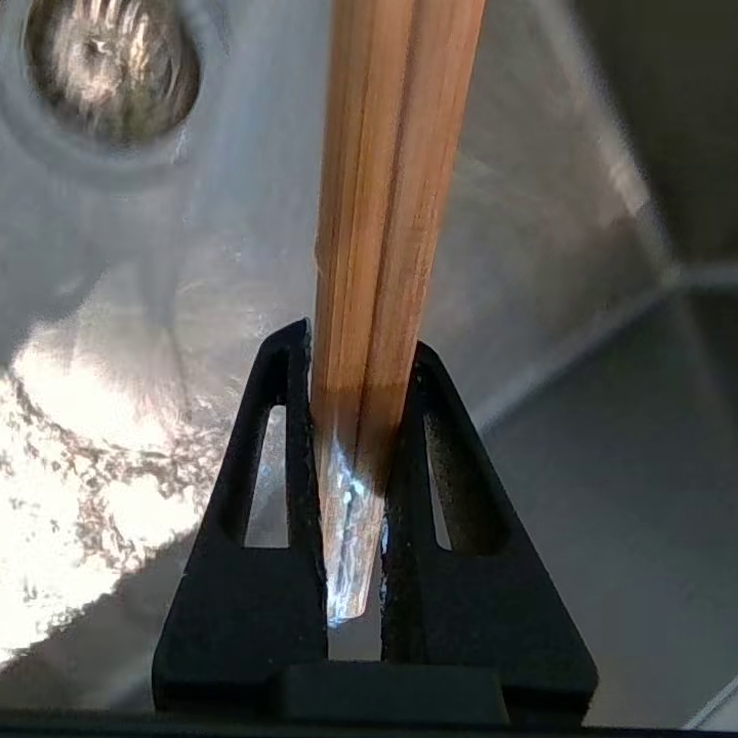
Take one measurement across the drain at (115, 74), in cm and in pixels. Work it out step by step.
True span ≈ 7.8 cm
Edge pixels: (29, 74), (199, 74)
Span in pixels = 199 - 29 = 170 px
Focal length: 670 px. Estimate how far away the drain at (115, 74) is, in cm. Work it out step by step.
Depth = focal length · true span / span in pixels = 670 · 7.8 / 170 = 30.7 cm
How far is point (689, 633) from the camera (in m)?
0.211
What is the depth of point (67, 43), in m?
0.298
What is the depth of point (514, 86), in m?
0.377
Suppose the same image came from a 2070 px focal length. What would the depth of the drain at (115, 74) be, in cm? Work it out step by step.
Depth = focal length · true span / span in pixels = 2070 · 7.8 / 170 = 95.0 cm
